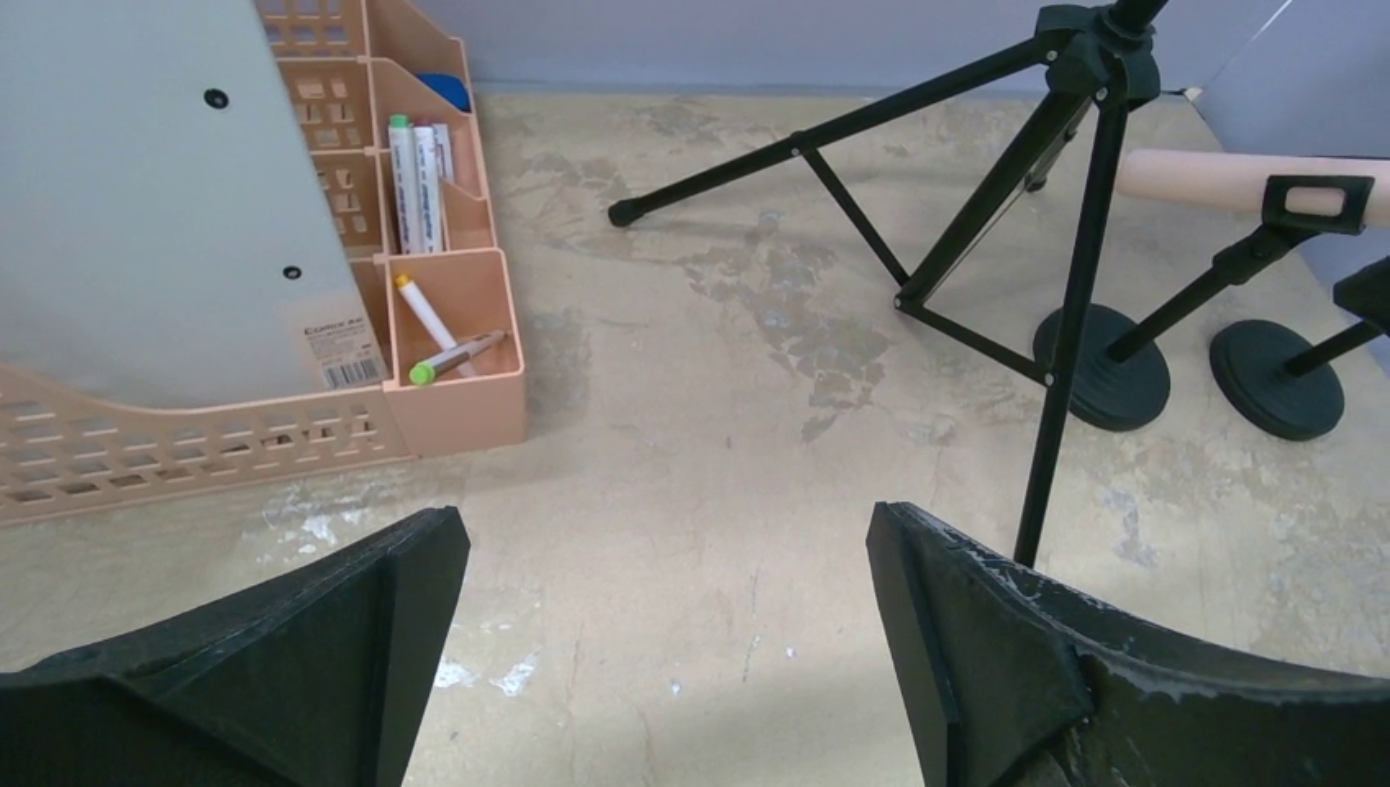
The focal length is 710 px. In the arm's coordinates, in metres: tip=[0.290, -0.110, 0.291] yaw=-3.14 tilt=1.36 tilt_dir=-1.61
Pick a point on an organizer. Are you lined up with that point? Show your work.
Organizer: at (94, 454)
Where the gripper would land if it went straight down: (593, 695)
Gap right in the image ~ -0.247 m
Gap up in the image ~ 0.089 m
Image right, in the arm's axes = (cos(yaw), sin(yaw)) = (cos(-3.14), sin(-3.14)) = (-1.000, -0.002)
Image up, in the arm's axes = (-sin(yaw), cos(yaw)) = (0.002, -1.000)
Move = gap right * image right + gap up * image up = -0.247 * (-1.000, -0.002) + 0.089 * (0.002, -1.000) = (0.247, -0.089) m
Goal = tip + move = (0.290, -0.110) + (0.247, -0.089) = (0.537, -0.199) m
Length of the move = sqrt(0.247**2 + (-0.089)**2) = 0.263 m
Lined up (within 0.02 m)? 0.263 >= 0.02, so no
